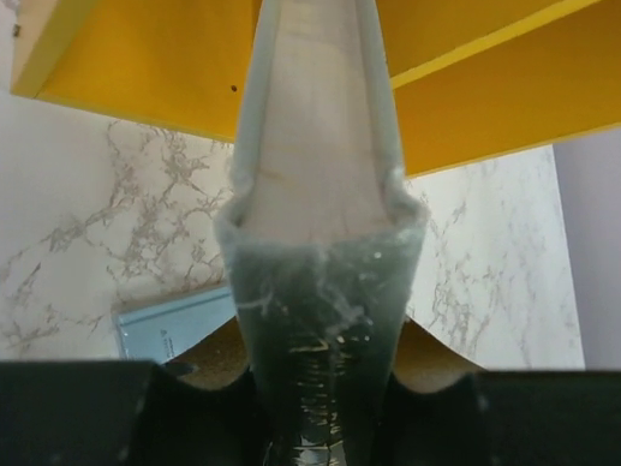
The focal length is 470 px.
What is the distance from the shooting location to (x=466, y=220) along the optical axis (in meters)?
0.57

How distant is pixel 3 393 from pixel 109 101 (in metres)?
0.31

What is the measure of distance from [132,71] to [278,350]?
0.30 meters

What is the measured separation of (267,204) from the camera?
0.209 ft

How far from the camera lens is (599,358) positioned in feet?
2.54

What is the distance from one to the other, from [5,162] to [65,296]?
0.08 m

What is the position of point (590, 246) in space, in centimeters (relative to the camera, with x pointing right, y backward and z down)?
(47.0, -76.8, 2.3)

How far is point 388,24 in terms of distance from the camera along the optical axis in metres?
0.25

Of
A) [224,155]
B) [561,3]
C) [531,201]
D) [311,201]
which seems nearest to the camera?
[311,201]

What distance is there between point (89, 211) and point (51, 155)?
4.0 cm

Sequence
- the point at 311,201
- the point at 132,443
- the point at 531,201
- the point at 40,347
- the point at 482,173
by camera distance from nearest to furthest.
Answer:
the point at 132,443 → the point at 311,201 → the point at 40,347 → the point at 482,173 → the point at 531,201

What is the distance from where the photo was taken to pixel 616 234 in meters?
0.74

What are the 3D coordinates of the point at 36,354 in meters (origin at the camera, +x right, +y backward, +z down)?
(-0.154, -0.270, 0.069)

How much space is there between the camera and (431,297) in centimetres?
50.8

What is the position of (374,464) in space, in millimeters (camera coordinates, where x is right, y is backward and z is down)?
(12, -92, 45)

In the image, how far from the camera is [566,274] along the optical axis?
748 mm

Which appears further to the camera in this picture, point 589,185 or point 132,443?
point 589,185

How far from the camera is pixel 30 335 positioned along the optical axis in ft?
0.88

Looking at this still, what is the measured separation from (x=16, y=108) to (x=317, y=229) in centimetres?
28.6

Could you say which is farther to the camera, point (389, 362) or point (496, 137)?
point (496, 137)

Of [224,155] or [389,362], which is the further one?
[224,155]

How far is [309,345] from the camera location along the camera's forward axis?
6.8cm

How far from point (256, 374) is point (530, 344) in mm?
658
